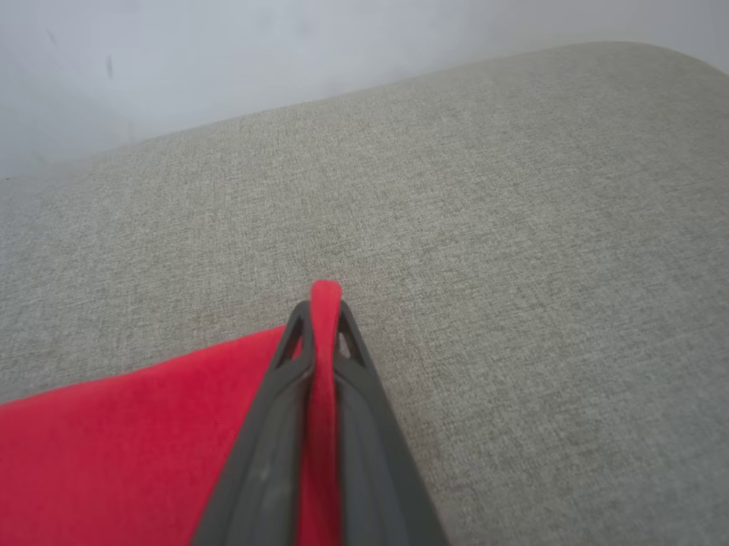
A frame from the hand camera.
At what distance from the camera does point (484, 40) appear? I need it in millimetres.
375 millimeters
Which object, point (522, 138) or point (509, 356), has more distance to the camera?
Point (522, 138)
What's the distance to point (68, 265) from the camera position? I need it in millimetres.
143 millimeters
What is the depth value of point (72, 228)? I need it in millimetres.
157 millimeters
Distance of point (62, 192) from the lens? I need it in millimetres.
177 millimeters
Tell me the distance from the camera to point (213, 312). I need it in millimetres.
128 millimeters
